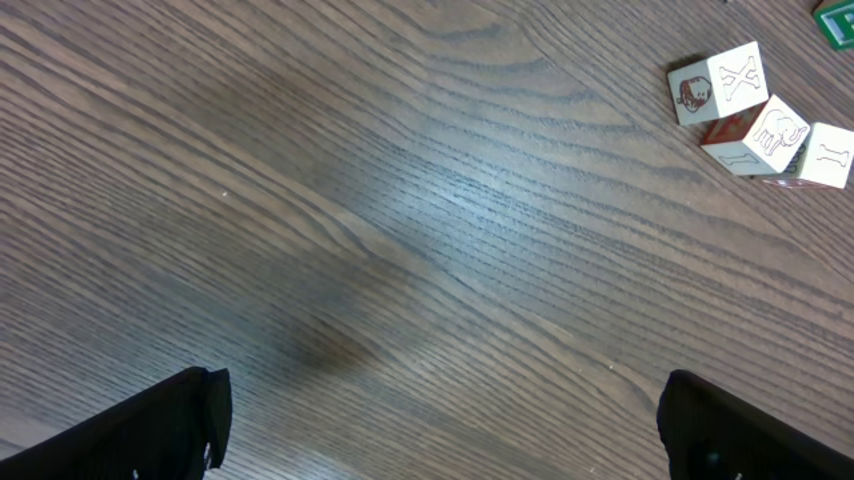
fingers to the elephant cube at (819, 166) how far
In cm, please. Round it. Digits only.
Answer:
26
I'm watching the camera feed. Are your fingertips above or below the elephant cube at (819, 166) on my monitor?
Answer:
below
